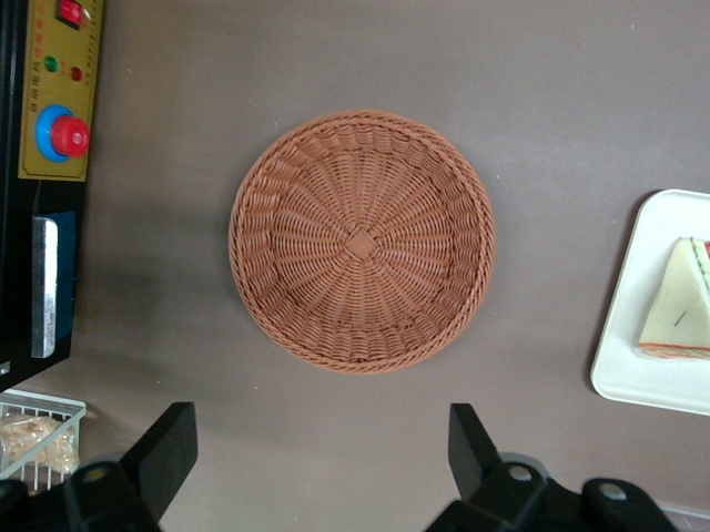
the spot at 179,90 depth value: 0.51m.
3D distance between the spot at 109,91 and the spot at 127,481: 0.55m.
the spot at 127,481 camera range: 0.11m.
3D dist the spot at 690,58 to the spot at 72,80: 0.67m.
